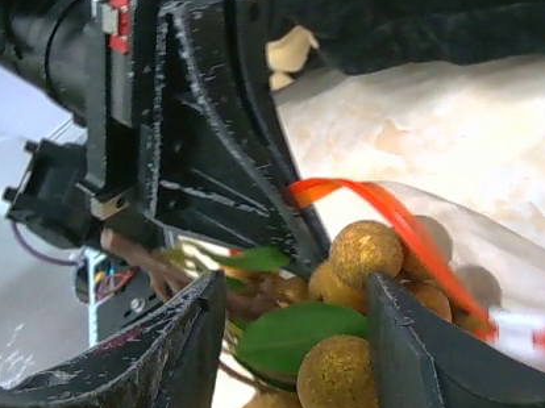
| true distance the point at (273, 133) to the point at (153, 294) | 347 millimetres. |
| true distance the point at (356, 120) to the point at (83, 379) | 426 millimetres. |
| depth of the point at (28, 102) | 785 millimetres. |
